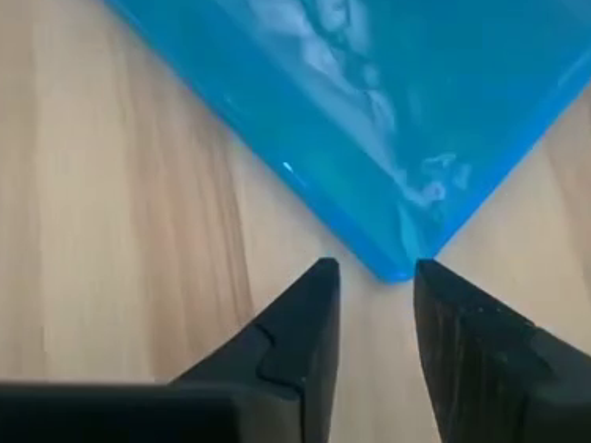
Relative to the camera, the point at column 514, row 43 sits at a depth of 14.8 cm.
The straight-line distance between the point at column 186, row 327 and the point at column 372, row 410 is 4.8 cm.
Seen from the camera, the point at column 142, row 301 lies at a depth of 12.4 cm.
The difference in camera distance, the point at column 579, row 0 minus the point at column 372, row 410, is 3.4 cm.
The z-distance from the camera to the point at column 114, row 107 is 13.6 cm.
